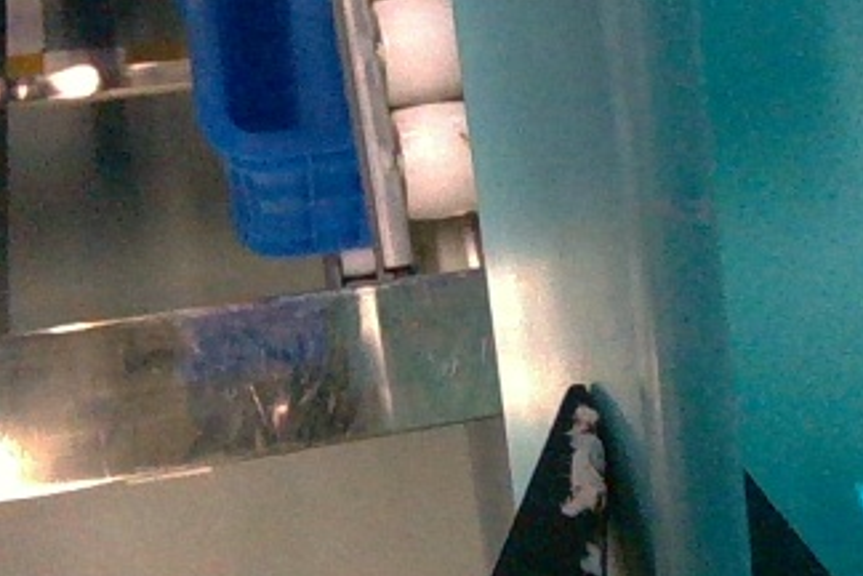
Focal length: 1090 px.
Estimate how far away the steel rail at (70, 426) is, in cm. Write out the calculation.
Real size ~ 3.4 cm
Opposite edges: (56, 332), (78, 480)
Size in pixels = sqrt((78 - 56)**2 + (480 - 332)**2) = 150 px
Depth = focal length * real size / size in pixels = 1090 * 3.4 / 150 = 24.7 cm
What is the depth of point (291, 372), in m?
0.260
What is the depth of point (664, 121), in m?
0.062
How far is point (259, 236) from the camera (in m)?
0.633
